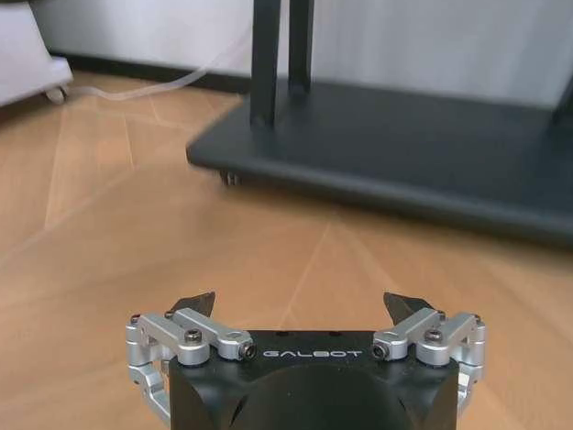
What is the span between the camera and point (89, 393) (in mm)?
346

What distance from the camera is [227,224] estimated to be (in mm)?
553

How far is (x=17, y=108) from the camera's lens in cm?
89.7

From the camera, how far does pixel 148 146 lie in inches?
29.62

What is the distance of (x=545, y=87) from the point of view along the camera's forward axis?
29.37 inches

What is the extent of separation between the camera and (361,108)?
696 mm

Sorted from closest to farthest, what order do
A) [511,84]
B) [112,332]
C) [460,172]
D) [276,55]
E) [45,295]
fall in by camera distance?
[112,332]
[45,295]
[460,172]
[276,55]
[511,84]

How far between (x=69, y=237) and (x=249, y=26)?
67.2cm

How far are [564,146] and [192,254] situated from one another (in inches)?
23.82

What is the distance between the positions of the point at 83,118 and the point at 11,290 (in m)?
0.548

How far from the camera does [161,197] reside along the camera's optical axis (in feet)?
1.989

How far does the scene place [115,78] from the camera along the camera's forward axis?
109.7cm

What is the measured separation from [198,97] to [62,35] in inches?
22.41

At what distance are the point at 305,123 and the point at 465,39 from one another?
1.349ft

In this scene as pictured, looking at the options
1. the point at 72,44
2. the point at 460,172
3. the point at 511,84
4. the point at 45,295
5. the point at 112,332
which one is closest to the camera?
the point at 112,332

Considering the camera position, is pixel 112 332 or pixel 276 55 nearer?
pixel 112 332

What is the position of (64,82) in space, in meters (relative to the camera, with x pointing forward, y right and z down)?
(0.937, -0.585, -0.351)

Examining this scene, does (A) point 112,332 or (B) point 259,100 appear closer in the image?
(A) point 112,332

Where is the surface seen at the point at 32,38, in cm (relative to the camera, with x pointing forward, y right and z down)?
(82.9, -59.3, -41.4)

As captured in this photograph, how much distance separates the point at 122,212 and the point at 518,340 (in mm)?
569

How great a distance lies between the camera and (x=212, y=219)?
561mm

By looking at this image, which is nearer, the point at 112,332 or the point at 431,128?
the point at 112,332

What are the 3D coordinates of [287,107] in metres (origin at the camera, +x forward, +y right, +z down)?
(0.692, 0.002, -0.206)
